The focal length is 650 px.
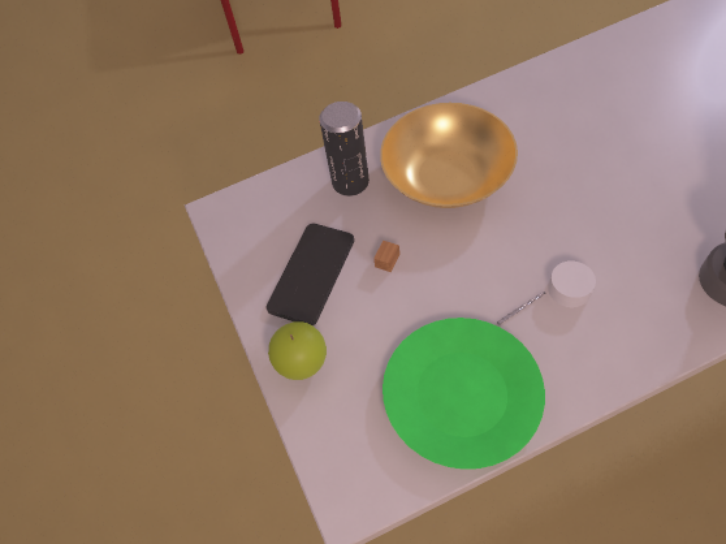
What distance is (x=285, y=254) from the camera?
2.854 feet

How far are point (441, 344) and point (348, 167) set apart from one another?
10.41 inches

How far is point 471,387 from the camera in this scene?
746 mm

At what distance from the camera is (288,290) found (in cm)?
83.0

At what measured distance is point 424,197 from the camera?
888 millimetres

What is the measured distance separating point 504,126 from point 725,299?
1.145ft

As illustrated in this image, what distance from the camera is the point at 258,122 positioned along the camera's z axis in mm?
2232

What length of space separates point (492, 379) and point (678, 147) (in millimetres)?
438

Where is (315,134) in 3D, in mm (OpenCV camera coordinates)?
(-160, -460, 2179)

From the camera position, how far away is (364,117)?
2199 millimetres

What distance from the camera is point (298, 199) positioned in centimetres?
91.7

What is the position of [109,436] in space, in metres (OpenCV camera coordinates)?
(-0.667, 0.434, 1.681)

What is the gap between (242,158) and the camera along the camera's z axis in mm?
2154

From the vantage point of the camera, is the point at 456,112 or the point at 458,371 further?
the point at 456,112

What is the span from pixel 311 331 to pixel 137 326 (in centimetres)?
125.9

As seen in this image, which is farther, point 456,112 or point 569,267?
point 456,112

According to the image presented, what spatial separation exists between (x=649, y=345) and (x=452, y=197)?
31.1 centimetres

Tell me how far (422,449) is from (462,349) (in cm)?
13.4

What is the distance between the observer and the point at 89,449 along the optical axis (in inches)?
65.65

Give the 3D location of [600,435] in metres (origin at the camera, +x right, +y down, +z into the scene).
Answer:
(0.576, 0.396, 1.578)
